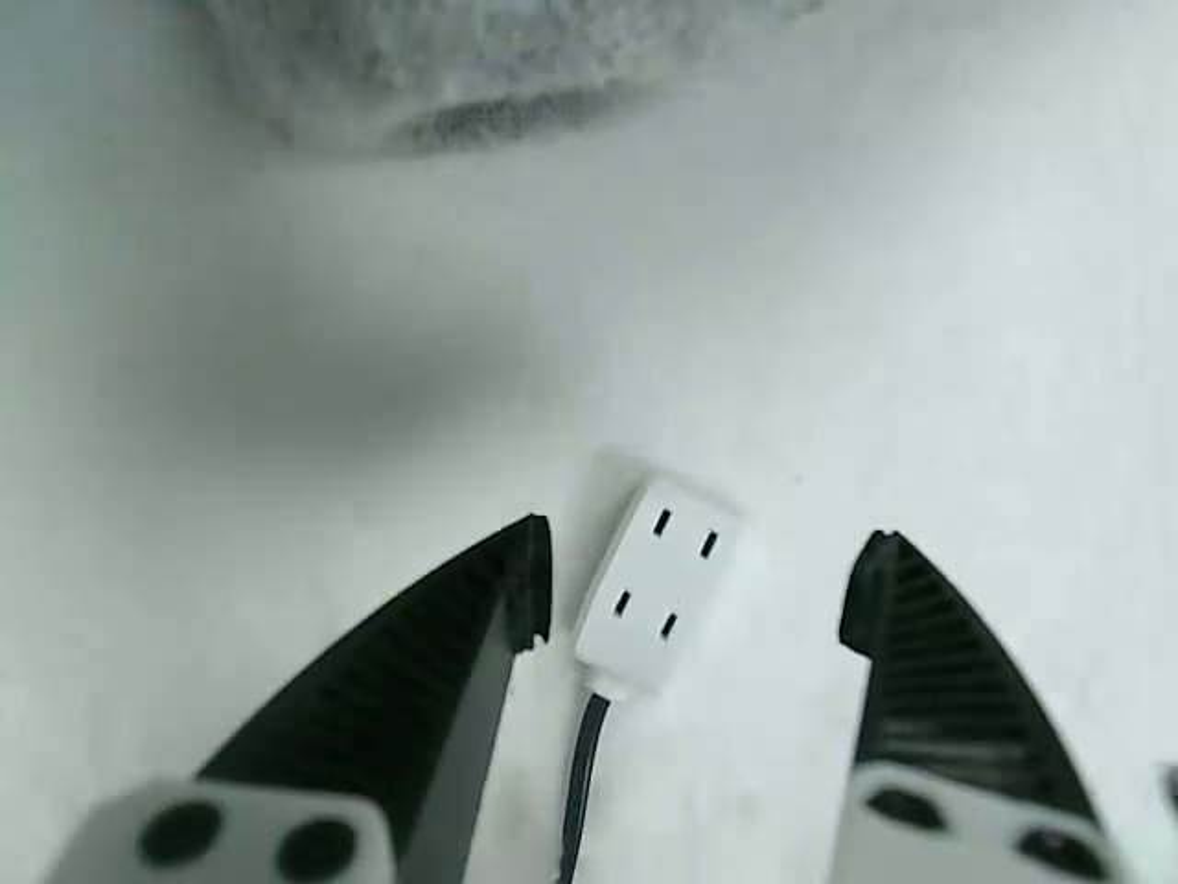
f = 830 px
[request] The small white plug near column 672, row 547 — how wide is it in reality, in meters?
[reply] Roughly 0.031m
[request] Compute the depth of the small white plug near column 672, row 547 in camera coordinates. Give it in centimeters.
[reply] Roughly 22.8cm
